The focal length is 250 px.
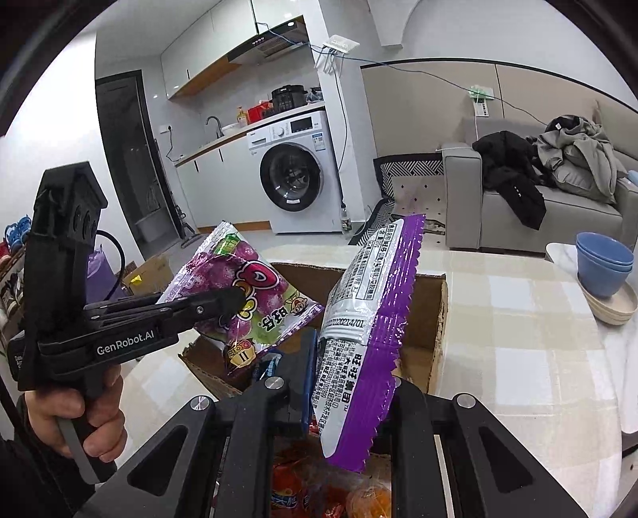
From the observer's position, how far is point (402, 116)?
156.1 cm

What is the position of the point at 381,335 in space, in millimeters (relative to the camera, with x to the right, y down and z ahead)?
(17, 18, 77)

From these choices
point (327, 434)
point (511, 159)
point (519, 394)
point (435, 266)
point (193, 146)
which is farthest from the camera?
point (193, 146)

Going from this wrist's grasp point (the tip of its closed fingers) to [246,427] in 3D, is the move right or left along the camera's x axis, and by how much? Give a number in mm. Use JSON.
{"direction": "left", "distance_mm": 27}

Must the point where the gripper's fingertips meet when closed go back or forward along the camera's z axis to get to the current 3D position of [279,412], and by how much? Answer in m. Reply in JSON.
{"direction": "back", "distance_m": 0.055}

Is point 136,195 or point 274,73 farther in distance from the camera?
point 136,195

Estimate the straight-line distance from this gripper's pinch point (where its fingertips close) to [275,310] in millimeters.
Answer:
69

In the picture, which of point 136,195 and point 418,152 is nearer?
point 418,152

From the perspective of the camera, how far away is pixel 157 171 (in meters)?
2.191

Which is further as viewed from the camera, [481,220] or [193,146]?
[193,146]

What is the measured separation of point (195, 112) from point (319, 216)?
7.614ft

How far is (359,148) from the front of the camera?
1.586 meters

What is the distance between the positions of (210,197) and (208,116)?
1094 millimetres

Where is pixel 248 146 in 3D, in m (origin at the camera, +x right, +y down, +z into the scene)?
(-0.692, -1.138, 1.786)

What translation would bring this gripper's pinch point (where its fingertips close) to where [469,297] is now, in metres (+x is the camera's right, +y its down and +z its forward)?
(0.214, -0.009, 0.206)

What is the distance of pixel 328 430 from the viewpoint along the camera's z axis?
0.074 m

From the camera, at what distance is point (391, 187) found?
6.269ft

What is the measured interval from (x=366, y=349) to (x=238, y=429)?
49mm

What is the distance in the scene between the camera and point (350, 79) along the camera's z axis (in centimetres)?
133.7

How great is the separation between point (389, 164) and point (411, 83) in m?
0.734

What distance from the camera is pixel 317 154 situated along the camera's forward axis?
1.580m

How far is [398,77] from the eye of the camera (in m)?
1.364

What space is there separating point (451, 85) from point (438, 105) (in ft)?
0.692

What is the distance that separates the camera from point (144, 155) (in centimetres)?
225.6

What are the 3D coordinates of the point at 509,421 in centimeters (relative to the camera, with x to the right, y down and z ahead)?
(18.5, 14.6, 16.9)

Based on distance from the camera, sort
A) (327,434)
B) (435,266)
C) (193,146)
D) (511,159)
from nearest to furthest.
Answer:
(327,434)
(435,266)
(511,159)
(193,146)

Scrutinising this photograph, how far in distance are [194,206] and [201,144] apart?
2.712ft
